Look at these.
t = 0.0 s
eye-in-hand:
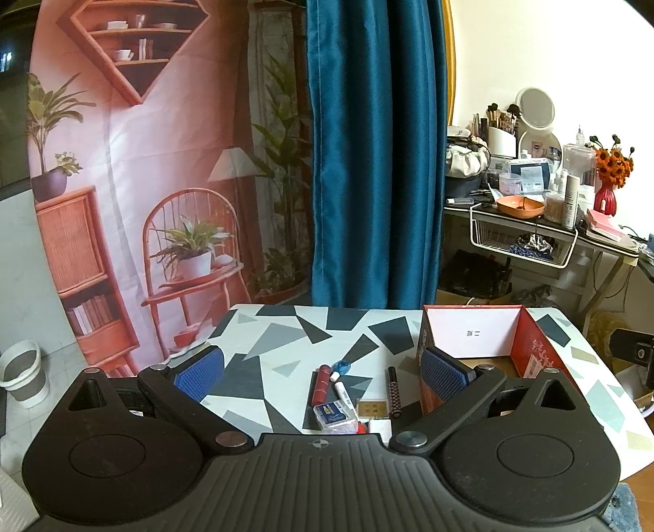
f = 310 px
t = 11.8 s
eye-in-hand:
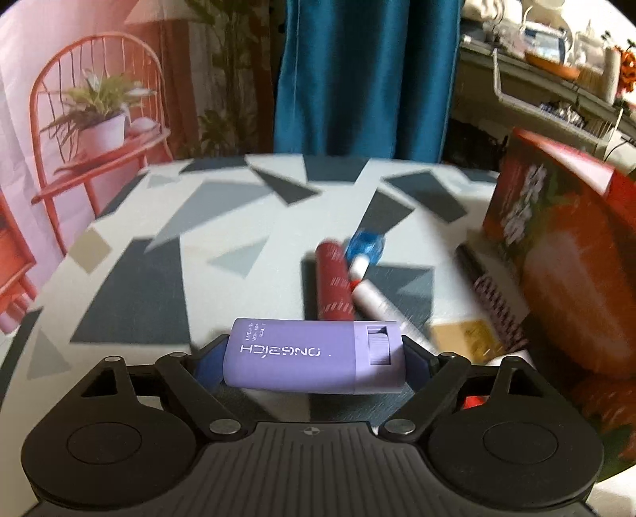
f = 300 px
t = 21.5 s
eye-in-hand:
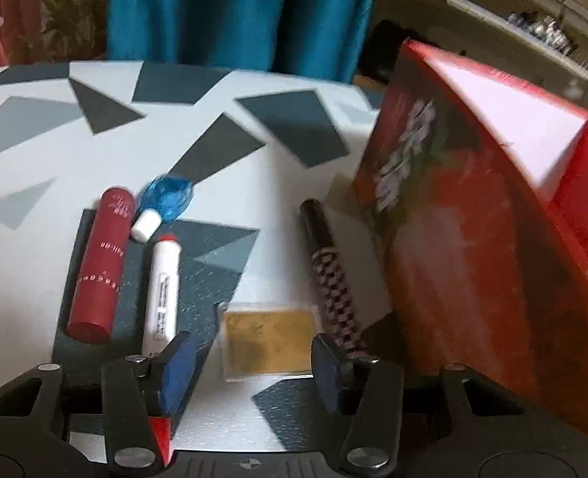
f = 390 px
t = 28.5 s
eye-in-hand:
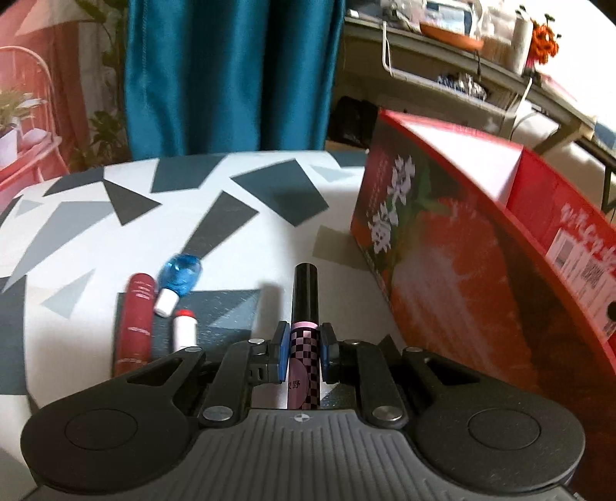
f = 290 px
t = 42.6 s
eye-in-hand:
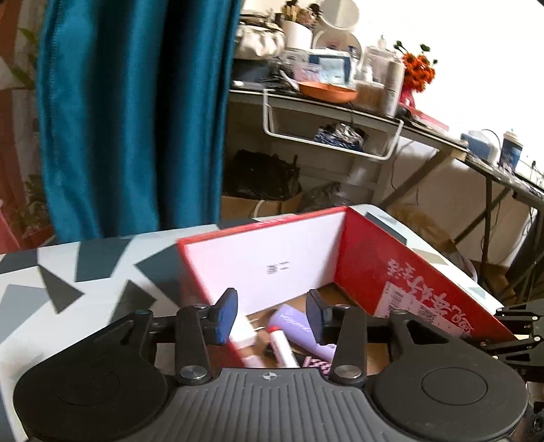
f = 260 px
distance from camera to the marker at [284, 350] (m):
0.25
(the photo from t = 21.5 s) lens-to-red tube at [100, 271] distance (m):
0.19
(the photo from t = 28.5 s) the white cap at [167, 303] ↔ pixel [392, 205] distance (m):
0.18
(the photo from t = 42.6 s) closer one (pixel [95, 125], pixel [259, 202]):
pixel [95, 125]
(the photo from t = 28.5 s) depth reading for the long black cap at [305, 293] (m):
0.16
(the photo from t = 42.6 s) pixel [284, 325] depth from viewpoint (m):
0.28
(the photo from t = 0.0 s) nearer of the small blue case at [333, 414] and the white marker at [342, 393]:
small blue case
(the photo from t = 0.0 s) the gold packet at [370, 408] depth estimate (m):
0.50
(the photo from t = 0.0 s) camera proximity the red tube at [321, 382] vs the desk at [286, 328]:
red tube
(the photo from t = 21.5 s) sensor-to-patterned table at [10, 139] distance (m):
0.27
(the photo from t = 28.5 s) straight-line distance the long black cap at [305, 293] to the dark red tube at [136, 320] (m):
0.11
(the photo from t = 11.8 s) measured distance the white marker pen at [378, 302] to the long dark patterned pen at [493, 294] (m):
0.10
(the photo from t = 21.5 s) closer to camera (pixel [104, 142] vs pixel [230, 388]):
pixel [230, 388]
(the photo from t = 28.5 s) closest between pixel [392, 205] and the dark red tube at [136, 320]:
dark red tube at [136, 320]
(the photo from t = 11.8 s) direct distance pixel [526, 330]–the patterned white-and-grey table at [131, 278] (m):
0.35
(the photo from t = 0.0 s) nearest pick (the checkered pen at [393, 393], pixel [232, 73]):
checkered pen at [393, 393]
